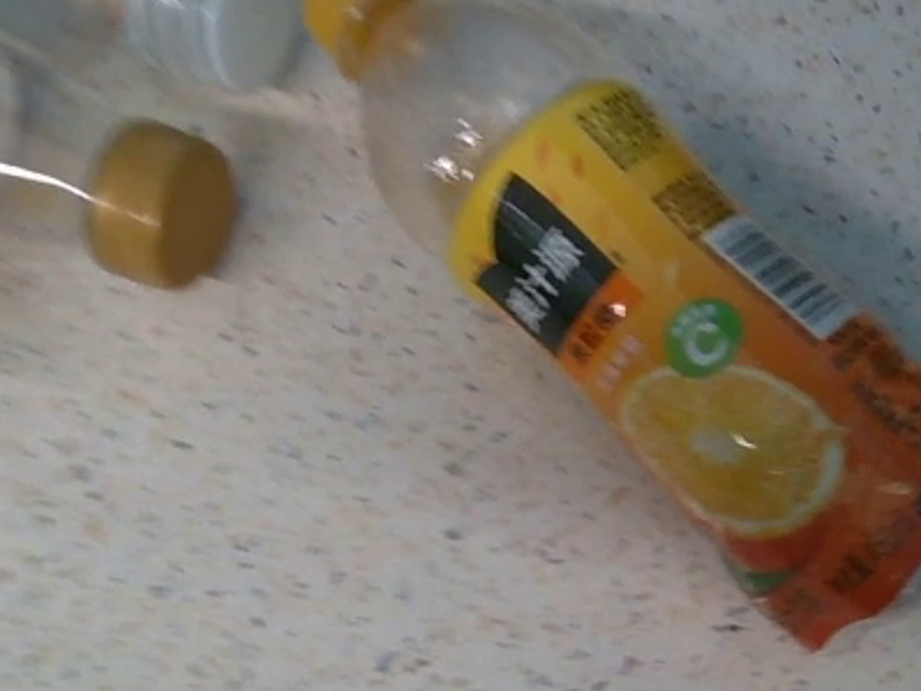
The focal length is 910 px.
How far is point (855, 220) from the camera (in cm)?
25.1
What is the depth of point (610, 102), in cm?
19.2
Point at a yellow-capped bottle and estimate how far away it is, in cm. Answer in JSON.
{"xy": [818, 449], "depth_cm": 17.2}
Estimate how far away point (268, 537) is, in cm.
23.5
